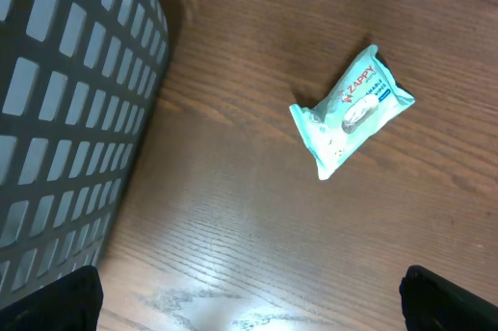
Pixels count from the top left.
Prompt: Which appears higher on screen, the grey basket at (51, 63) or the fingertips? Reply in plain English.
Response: The grey basket at (51, 63) is higher in the picture.

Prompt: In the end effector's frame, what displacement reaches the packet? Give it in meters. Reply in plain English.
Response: 0.114 meters right, 0.005 meters up and 0.228 meters forward in the hand's frame.

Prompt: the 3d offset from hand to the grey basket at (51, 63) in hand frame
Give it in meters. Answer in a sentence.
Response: Move 0.099 meters left, 0.053 meters up and 0.095 meters forward.

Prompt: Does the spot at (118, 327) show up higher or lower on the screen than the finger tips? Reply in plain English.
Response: In the image, the spot at (118, 327) appears lower than the finger tips.

